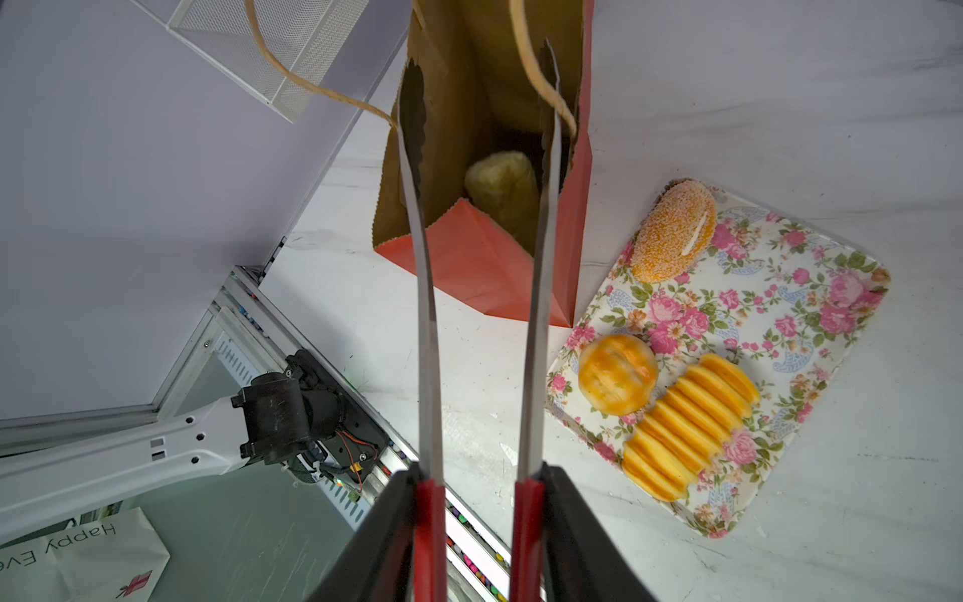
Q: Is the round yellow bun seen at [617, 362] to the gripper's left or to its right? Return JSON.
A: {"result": "right"}
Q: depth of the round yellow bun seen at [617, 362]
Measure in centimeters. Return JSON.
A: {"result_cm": 34.2}
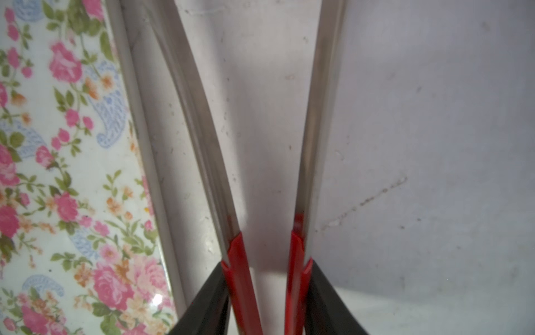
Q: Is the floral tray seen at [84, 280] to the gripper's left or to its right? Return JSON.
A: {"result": "left"}
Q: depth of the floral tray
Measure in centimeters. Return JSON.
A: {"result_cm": 12.4}
